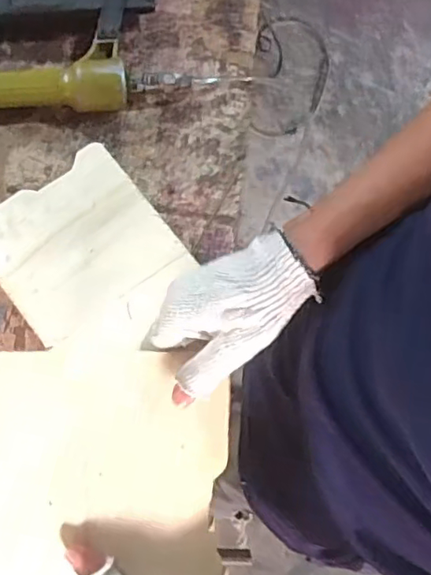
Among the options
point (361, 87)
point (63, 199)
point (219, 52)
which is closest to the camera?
point (63, 199)

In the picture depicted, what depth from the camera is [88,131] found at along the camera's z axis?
0.630 metres

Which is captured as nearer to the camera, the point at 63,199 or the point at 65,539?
the point at 65,539

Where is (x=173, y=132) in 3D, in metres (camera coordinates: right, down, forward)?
(-0.052, -0.180, 0.646)

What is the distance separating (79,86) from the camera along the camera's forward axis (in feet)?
1.937

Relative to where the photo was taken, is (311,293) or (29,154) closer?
(311,293)

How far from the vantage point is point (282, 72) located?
150.3 centimetres

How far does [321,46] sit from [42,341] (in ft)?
4.193

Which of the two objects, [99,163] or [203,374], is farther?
[99,163]

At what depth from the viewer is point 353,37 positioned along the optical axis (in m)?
1.556

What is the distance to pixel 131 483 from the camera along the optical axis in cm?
41.3

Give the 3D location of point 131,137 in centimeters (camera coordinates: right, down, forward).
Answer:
(-10.1, -17.4, 63.6)

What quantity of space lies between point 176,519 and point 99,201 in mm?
335

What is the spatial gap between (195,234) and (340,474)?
32.2 centimetres

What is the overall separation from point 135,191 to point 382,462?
38.6 cm

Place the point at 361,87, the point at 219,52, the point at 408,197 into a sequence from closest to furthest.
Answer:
the point at 408,197 → the point at 219,52 → the point at 361,87

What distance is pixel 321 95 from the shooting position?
59.37 inches

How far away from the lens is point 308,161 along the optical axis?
144.6 cm

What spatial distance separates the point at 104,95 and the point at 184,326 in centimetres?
32.7

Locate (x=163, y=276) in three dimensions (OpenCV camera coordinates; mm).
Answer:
(-59, -12, 600)

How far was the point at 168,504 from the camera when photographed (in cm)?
42.0

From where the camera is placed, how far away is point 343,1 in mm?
1567

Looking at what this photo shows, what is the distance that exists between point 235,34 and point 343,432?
1.673 ft
